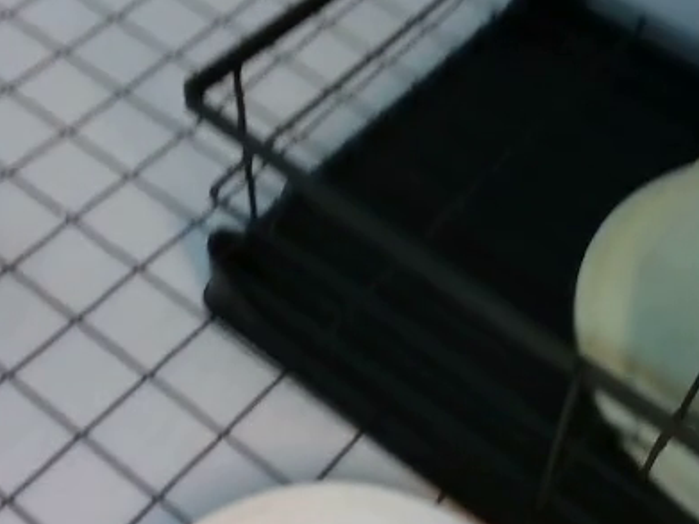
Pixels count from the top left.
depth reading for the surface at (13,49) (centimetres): 57.5
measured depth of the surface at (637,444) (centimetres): 44.1
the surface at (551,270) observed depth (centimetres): 49.2
